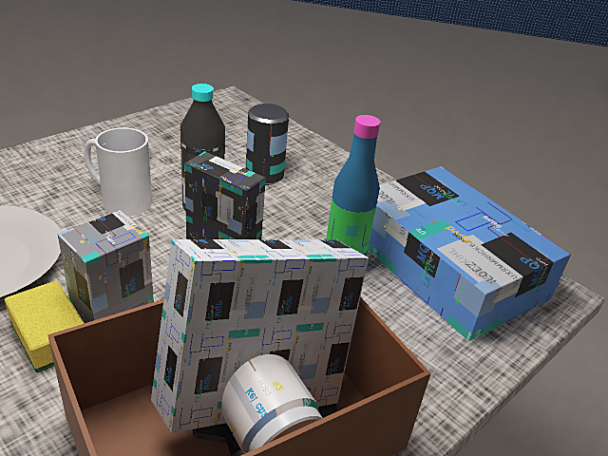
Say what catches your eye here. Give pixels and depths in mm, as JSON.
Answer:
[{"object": "box", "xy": [106, 266], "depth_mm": 676}, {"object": "bottle", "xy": [356, 189], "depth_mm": 772}]

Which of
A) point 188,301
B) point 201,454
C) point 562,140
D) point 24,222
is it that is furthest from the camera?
point 562,140

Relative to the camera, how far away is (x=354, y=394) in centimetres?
69.4

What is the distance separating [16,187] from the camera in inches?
37.81

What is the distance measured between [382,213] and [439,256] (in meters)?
0.114

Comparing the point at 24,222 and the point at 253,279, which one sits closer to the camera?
the point at 253,279

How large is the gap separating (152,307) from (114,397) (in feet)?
0.407

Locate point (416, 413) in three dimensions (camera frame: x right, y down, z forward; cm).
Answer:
(11.2, 18.5, 61.1)

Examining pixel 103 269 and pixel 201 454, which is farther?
pixel 103 269

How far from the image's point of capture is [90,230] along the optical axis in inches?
27.38

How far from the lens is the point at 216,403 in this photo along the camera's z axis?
0.576m

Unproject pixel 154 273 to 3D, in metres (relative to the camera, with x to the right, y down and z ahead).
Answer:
(-0.203, 0.061, 0.831)

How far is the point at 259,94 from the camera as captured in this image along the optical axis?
2.758m

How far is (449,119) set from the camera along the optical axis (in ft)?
8.977

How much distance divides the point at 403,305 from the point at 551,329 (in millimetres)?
198

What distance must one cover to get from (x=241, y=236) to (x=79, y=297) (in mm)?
201

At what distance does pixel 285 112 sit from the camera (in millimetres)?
986

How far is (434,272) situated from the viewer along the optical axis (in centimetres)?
80.0
